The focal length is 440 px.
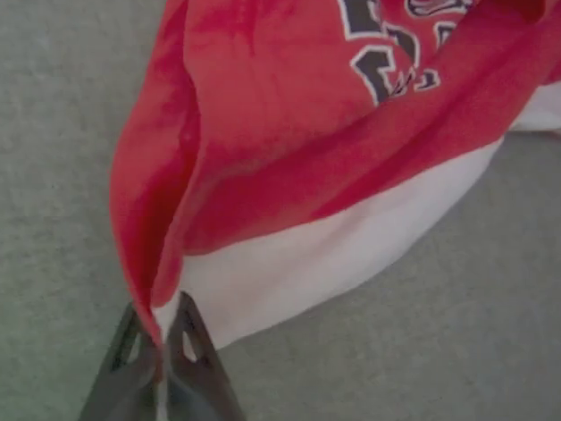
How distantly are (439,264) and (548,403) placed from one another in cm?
7.8

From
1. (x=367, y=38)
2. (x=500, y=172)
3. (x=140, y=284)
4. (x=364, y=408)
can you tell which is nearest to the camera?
(x=140, y=284)

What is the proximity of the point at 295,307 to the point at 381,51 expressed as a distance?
7.0 centimetres

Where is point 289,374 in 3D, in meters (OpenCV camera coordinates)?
(0.003, 0.048, 0.130)

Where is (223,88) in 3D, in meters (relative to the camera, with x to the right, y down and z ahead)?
(-0.013, -0.028, 0.102)

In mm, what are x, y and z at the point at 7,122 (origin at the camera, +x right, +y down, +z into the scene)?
(-70, -24, 103)

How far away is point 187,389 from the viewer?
0.072m

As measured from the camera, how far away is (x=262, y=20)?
11.4 centimetres

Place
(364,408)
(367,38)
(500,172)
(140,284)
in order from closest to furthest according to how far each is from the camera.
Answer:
1. (140,284)
2. (367,38)
3. (364,408)
4. (500,172)

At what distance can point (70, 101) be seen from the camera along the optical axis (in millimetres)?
112

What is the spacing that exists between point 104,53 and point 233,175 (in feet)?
0.178

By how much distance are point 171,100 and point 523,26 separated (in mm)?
113

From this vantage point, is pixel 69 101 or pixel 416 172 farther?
pixel 416 172

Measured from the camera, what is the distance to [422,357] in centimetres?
15.4

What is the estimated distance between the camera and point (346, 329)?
0.463 feet

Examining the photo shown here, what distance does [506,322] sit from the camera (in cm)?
17.4

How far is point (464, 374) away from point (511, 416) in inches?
1.30

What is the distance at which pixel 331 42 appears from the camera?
11.6 centimetres

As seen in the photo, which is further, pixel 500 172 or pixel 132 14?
pixel 500 172

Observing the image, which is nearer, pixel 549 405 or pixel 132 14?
pixel 132 14

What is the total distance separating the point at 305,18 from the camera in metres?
0.116

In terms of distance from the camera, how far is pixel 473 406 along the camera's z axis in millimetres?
166
